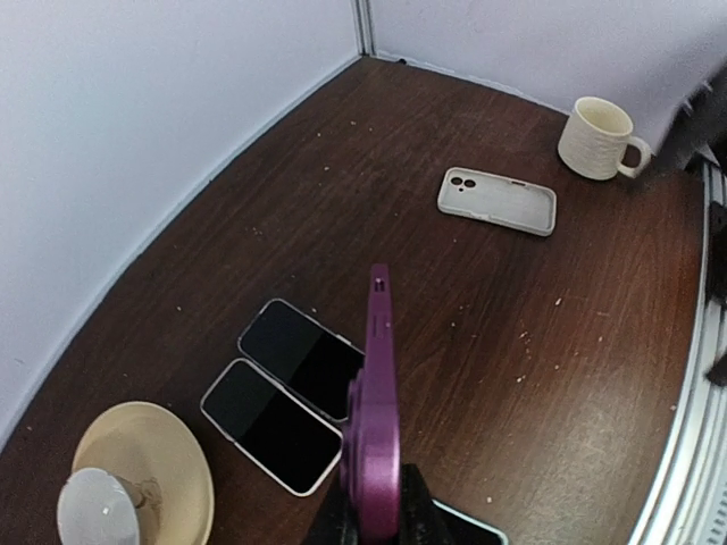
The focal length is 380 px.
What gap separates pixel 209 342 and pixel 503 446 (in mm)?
335

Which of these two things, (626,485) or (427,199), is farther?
(427,199)

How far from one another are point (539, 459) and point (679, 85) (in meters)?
0.60

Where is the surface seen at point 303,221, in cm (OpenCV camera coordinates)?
(-9.0, -8.1, 48.5)

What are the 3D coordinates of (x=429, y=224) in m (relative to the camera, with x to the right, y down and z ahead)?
(0.069, -0.074, 0.462)

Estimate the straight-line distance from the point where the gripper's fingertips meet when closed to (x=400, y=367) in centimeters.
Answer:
28.6

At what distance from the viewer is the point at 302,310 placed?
1.378ft

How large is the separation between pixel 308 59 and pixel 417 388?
61.3cm

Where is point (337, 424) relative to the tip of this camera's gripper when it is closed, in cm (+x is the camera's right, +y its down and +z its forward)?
(-3.5, 8.0, 25.5)

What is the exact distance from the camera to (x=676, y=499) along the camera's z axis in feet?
0.87

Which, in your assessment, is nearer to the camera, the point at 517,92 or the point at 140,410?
the point at 140,410

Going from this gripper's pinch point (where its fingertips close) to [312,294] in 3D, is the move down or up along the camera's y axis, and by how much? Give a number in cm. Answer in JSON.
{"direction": "up", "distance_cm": 4.2}

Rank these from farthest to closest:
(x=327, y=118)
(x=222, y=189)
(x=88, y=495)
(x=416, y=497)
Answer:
(x=327, y=118) > (x=222, y=189) > (x=88, y=495) > (x=416, y=497)

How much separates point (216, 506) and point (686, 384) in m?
0.52

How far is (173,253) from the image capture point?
486 mm

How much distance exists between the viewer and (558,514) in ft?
0.93

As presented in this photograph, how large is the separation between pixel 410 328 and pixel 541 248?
0.19m

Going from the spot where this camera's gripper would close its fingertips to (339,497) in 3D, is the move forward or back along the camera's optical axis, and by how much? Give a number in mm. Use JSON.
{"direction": "back", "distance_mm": 19}

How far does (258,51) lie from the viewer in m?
0.53

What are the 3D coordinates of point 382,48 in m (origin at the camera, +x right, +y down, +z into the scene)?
(0.019, -0.526, 0.741)

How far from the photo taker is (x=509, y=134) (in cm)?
53.7

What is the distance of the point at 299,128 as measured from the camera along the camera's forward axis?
59.1 centimetres

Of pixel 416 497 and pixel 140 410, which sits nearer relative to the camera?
pixel 416 497

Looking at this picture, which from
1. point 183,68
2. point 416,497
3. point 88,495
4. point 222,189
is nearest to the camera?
point 416,497

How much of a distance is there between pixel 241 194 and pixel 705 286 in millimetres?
666

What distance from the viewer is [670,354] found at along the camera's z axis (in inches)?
13.51

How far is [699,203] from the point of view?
444 millimetres
